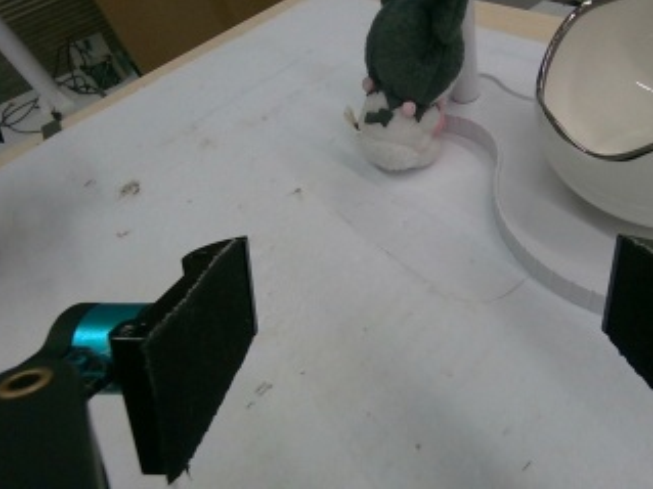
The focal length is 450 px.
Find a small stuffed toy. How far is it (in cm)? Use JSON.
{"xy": [414, 46], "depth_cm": 24.5}
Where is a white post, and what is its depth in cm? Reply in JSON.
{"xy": [56, 101], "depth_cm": 179.9}
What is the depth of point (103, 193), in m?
0.373
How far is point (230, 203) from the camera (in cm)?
32.4
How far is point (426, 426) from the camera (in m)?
0.192
